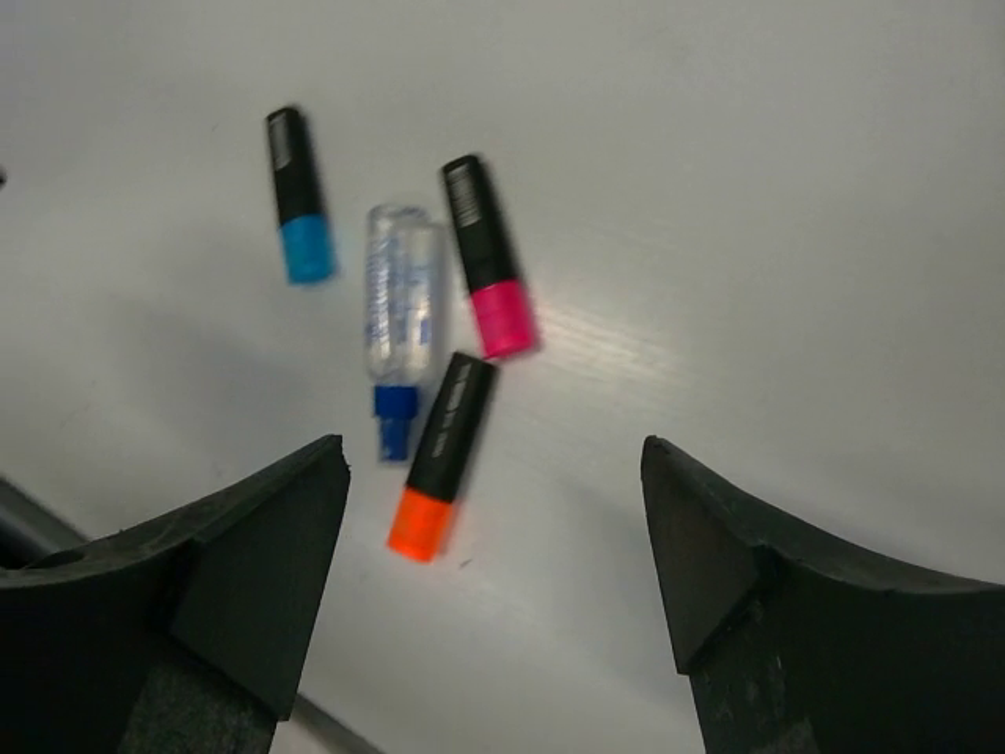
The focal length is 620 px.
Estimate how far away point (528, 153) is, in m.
0.32
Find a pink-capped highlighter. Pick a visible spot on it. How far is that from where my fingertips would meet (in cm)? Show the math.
Where the fingertips would meet: pixel (492, 451), depth ≈ 14.9 cm
Pink-capped highlighter: pixel (500, 302), depth ≈ 29.6 cm
Forward = object depth - fingertip depth = 29.6 - 14.9 = 14.7 cm
Right of the fingertips ≈ -0.2 cm
Down from the fingertips ≈ -5.3 cm
Distance = sqrt(forward^2 + right^2 + down^2) = sqrt(14.7^2 + (-0.2)^2 + (-5.3)^2) = 15.6 cm
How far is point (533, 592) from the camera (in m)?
0.29
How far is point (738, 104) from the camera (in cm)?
28.4
